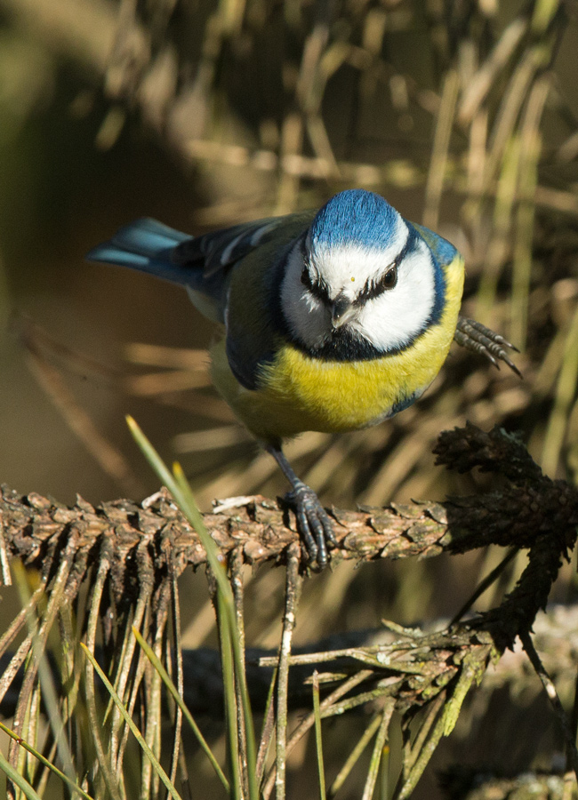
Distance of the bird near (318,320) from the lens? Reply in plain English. The bird near (318,320) has a depth from the camera of 25.8 centimetres.
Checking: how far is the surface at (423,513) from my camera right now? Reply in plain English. The surface at (423,513) has a depth from the camera of 21.1 centimetres.
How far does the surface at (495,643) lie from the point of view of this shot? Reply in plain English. Looking through the camera, the surface at (495,643) is about 19.8 centimetres away.
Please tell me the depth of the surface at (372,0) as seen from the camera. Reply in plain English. The camera is separated from the surface at (372,0) by 28.5 centimetres.
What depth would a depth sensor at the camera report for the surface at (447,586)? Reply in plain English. In camera coordinates, the surface at (447,586) has a depth of 29.9 centimetres.
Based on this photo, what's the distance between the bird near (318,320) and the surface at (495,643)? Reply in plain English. Straight-line distance, the bird near (318,320) to the surface at (495,643): 8.6 centimetres.
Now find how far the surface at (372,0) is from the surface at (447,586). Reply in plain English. The straight-line distance between the surface at (447,586) and the surface at (372,0) is 13.8 centimetres.
